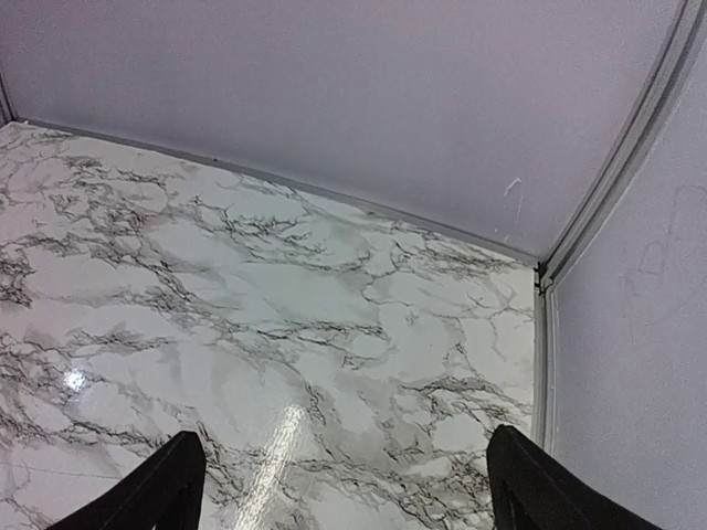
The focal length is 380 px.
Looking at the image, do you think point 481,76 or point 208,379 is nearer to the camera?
point 208,379

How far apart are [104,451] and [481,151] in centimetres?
51.2

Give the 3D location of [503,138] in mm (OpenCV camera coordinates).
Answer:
(190, -147, 412)

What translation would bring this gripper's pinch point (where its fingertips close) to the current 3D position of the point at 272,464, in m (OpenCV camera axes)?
(-0.060, 0.115, 0.186)

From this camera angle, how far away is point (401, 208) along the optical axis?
52.9cm

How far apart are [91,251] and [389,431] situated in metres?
0.399

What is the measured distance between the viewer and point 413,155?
1.534ft

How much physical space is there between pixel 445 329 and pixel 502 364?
0.238ft

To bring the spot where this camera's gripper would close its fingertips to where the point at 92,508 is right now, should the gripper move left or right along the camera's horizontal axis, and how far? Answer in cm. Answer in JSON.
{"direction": "left", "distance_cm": 5.1}

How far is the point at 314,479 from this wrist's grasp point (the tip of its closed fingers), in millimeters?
222

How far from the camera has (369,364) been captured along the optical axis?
1.163ft

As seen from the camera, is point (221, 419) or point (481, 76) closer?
point (221, 419)

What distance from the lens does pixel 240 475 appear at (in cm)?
26.9

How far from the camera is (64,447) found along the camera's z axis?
24.9cm

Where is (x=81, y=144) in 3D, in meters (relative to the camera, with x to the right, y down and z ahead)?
(-0.480, -0.215, 0.559)

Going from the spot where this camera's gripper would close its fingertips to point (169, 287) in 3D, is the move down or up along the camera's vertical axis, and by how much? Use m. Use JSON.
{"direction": "up", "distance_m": 0.024}

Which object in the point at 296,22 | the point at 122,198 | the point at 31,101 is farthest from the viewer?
the point at 31,101

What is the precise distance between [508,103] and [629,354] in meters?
0.296

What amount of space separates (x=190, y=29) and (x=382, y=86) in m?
0.277

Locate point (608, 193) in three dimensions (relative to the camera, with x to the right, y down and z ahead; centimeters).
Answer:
(32.2, -8.3, 38.3)

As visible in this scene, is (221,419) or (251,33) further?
(251,33)

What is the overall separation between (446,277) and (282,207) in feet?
0.748

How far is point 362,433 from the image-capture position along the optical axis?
1.010ft

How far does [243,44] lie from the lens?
1.391ft

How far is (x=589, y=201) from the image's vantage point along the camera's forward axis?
1.347 feet

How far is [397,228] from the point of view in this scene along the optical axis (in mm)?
490

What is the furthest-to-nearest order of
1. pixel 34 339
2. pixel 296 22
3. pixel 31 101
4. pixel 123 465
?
pixel 31 101 > pixel 296 22 > pixel 34 339 > pixel 123 465
